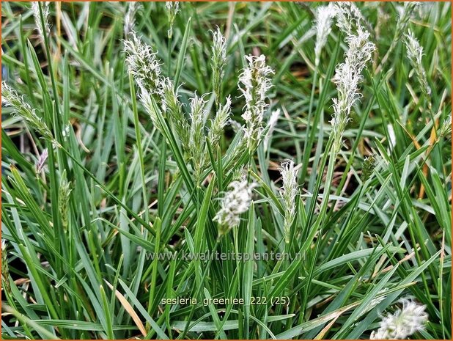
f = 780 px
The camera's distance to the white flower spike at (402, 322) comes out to 326 millimeters.
